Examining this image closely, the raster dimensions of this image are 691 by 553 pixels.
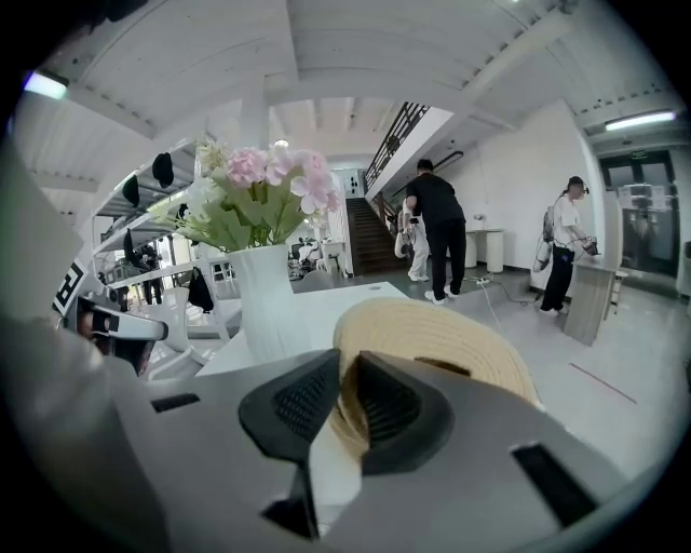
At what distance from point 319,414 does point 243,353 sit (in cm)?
37.7

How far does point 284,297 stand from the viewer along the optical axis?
0.188 m

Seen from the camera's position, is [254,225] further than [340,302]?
No

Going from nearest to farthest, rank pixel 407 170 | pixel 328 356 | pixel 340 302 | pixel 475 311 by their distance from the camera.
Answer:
1. pixel 328 356
2. pixel 340 302
3. pixel 475 311
4. pixel 407 170

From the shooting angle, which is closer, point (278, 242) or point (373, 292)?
point (278, 242)

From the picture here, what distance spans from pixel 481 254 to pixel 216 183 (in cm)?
378.3

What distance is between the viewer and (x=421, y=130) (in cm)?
217.9

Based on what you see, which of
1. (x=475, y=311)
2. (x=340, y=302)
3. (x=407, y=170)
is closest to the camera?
(x=340, y=302)

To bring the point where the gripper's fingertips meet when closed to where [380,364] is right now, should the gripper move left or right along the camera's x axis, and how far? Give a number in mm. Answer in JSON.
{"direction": "right", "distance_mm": 24}

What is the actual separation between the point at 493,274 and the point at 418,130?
2.865 metres

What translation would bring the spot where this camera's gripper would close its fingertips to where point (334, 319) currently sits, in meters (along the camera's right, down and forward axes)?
(-0.047, 0.094, 0.398)

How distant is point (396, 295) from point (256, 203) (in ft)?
1.965

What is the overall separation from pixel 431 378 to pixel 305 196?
0.541ft

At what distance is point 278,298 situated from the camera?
0.594ft

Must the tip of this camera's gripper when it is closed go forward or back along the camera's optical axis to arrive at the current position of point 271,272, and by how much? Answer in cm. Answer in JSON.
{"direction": "forward", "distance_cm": 6.7}

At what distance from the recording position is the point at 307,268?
12.421 ft

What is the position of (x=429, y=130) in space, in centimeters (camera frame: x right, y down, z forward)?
(129.6, -237.4, 202.0)

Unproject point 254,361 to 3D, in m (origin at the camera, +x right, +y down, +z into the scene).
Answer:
(-0.132, 0.121, 0.187)

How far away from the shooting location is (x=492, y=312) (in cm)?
151.0

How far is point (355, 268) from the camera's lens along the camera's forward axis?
11.251 ft

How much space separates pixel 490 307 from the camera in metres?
1.628

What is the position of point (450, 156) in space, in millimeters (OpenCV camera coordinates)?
(2040, -2396, 2589)

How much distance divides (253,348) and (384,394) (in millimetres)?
180

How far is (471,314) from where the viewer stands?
159.0 centimetres

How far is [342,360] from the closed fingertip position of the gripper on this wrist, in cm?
1.0

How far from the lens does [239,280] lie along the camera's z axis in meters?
0.168

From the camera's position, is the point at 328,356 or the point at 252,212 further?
the point at 252,212
